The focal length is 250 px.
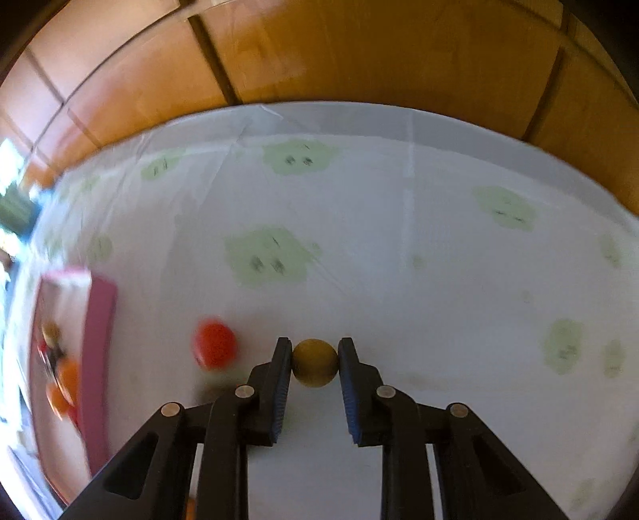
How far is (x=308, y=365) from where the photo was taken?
0.11m

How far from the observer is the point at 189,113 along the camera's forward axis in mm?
267

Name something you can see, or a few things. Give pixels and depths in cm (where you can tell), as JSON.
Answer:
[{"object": "tomato", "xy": [215, 347], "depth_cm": 12.8}, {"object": "pink tray", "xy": [96, 360]}, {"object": "small tan round fruit", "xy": [314, 363], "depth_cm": 10.7}]

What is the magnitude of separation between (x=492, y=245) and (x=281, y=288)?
14.9 centimetres

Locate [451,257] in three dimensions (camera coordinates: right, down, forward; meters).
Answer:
(0.089, -0.014, 0.141)

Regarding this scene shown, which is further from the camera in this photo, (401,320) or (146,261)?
(146,261)

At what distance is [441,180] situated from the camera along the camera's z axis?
160mm

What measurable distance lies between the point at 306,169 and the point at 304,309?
0.362ft

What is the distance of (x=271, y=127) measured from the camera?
0.677 ft

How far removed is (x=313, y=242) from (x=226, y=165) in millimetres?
120

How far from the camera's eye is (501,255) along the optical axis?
0.14m

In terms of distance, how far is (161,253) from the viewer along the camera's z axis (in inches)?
6.93

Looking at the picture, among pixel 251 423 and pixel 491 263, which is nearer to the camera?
pixel 251 423

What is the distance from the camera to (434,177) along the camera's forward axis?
16.2 centimetres

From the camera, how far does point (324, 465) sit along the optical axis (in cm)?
11.2

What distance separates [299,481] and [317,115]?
0.974 feet

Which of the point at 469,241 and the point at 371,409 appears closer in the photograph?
the point at 371,409

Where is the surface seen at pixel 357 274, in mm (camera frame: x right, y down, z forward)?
(26, -3, 147)
